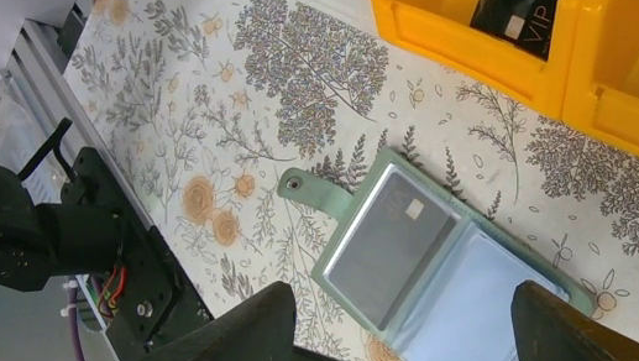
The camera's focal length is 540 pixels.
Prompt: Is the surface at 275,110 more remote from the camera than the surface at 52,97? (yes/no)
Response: No

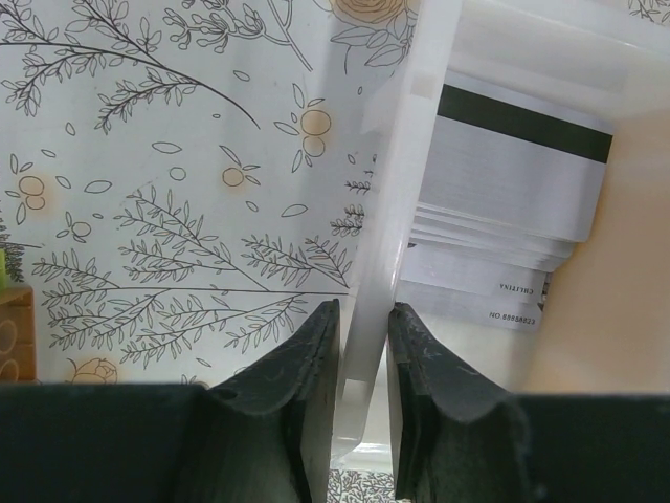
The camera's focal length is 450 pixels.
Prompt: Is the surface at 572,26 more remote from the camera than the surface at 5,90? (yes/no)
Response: No

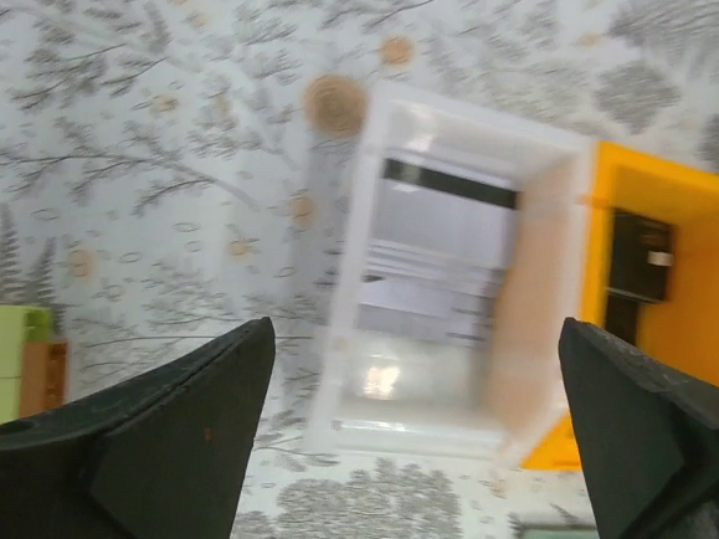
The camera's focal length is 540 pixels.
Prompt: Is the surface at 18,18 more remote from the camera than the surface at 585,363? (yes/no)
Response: Yes

